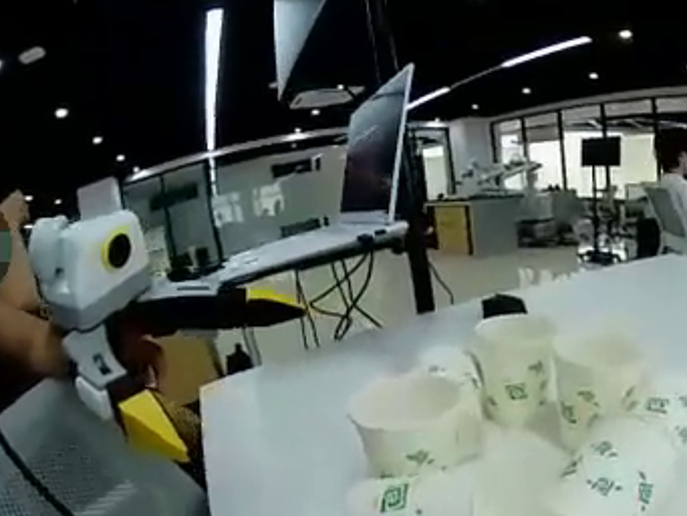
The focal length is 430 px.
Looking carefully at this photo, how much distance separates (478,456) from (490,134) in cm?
603.7

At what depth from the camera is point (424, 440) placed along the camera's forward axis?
0.221 metres

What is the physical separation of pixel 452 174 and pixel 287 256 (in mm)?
5510

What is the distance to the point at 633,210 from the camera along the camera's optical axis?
13.416ft

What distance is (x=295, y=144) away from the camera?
5.843 m

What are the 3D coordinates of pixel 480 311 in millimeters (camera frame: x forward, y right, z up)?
(662, 223, -84)

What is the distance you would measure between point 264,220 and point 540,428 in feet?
18.796

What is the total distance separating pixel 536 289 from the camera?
0.748 metres

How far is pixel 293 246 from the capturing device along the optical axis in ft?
2.206

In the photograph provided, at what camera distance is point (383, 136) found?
25.65 inches

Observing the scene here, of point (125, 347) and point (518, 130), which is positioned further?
point (518, 130)

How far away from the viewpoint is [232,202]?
5.740 m

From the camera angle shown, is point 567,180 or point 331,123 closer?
point 567,180

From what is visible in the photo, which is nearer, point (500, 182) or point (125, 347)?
point (125, 347)

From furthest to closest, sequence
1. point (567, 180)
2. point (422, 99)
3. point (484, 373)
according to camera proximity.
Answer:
point (422, 99) > point (567, 180) > point (484, 373)

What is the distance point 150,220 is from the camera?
5.495 metres

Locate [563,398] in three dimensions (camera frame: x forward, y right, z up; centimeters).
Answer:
(27.3, 16.3, -10.0)

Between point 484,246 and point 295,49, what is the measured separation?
4.676m

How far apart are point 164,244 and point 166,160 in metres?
1.168

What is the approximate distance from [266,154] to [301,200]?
839 millimetres

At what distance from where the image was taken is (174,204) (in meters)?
5.556

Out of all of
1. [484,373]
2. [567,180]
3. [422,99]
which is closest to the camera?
[484,373]

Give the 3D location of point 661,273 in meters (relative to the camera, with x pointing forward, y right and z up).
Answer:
(0.766, 0.704, 0.010)
